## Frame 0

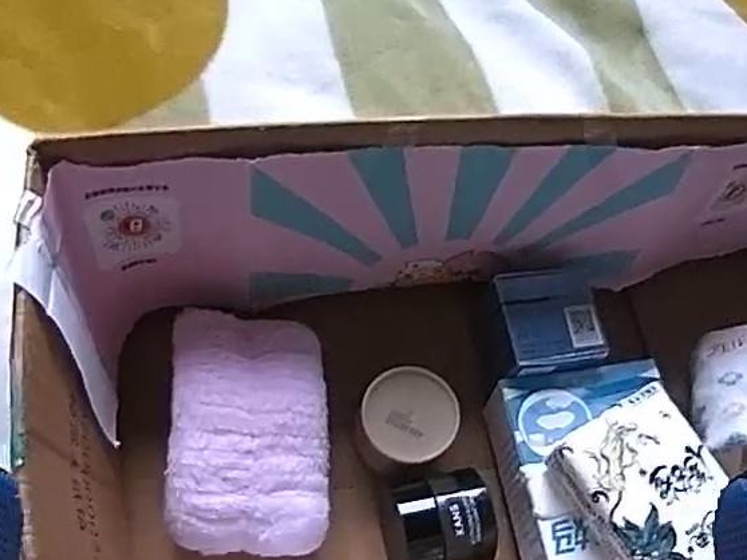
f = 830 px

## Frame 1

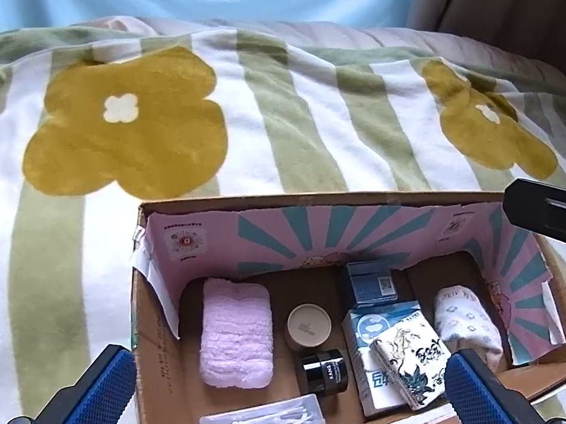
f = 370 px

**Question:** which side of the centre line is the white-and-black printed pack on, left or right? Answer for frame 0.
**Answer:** right

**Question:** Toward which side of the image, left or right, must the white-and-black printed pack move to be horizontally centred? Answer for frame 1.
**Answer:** left

